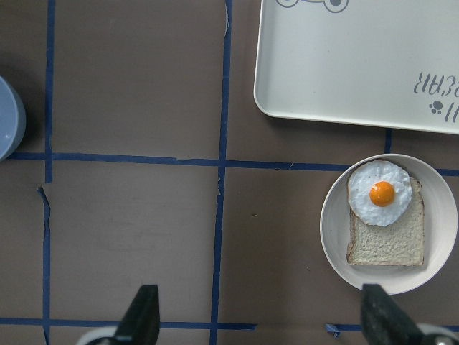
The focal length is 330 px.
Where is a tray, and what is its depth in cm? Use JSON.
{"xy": [367, 62], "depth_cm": 47.3}
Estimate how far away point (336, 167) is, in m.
0.481
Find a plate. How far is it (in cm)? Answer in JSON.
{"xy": [397, 279], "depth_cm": 48.0}
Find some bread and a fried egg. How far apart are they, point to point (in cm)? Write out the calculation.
Bread: at (396, 244), depth ≈ 47.2 cm
Fried egg: at (380, 190), depth ≈ 44.9 cm
Gap in the image plane ≈ 8.4 cm
Depth gap = 47.2 - 44.9 = 2.3 cm
Distance = √(gap in the image plane² + depth gap²) = √(8.4² + 2.3²) = 8.7 cm
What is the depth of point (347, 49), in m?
0.470
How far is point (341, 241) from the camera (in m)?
0.480
